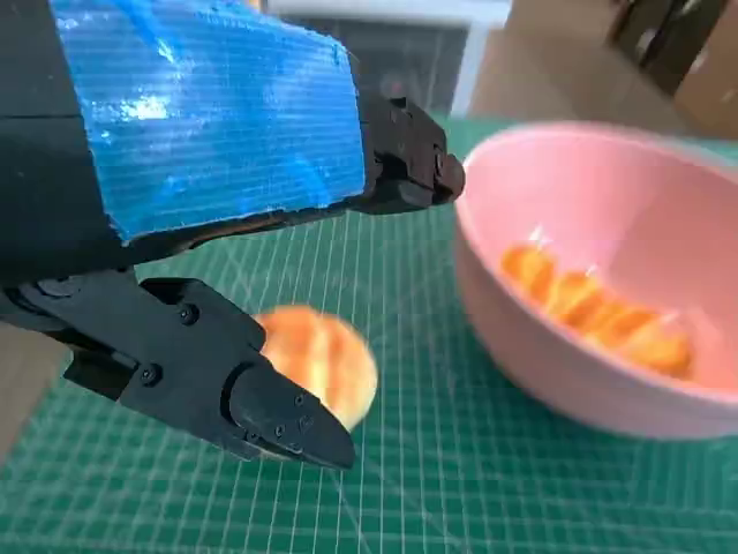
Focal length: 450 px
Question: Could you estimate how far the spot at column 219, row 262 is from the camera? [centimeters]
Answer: ~29.7 cm

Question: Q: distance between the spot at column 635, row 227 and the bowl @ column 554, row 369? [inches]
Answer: ~6.7 in

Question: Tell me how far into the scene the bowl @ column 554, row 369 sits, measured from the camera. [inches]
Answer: ~7.0 in

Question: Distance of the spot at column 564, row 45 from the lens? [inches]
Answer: ~102.0 in

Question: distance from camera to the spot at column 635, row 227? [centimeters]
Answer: ~29.4 cm

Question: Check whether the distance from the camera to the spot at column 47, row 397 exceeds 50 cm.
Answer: no

